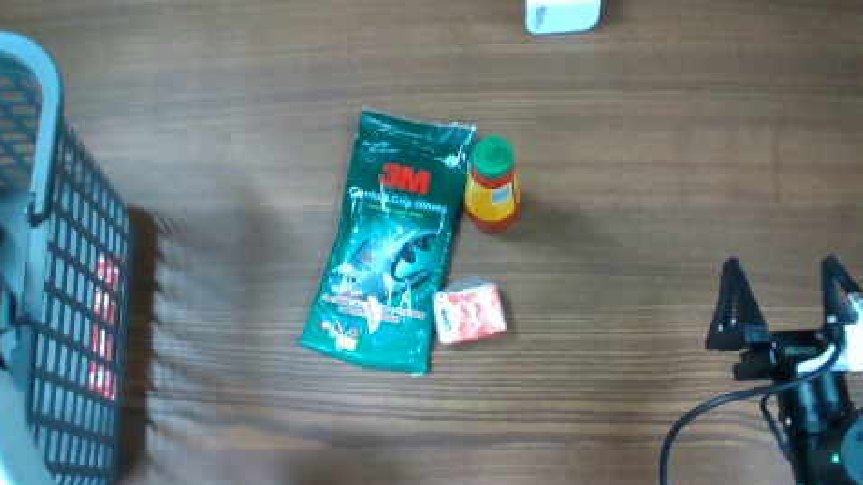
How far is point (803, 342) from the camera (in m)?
0.674
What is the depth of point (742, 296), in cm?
69.0
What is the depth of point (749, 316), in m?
0.676
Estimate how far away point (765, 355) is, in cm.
67.2
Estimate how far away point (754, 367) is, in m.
0.687
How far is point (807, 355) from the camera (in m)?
0.672
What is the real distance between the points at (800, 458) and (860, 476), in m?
0.089
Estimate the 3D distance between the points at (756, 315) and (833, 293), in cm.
11.6
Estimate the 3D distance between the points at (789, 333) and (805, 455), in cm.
9.7
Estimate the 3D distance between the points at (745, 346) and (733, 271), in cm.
6.6
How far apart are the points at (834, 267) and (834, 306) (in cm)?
3.6
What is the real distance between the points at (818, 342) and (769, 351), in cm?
4.4
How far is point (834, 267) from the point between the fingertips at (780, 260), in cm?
4.9
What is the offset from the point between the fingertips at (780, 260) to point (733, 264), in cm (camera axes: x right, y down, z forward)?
-4.9, 0.3, -2.1
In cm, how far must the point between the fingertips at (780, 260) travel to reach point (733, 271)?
5.6
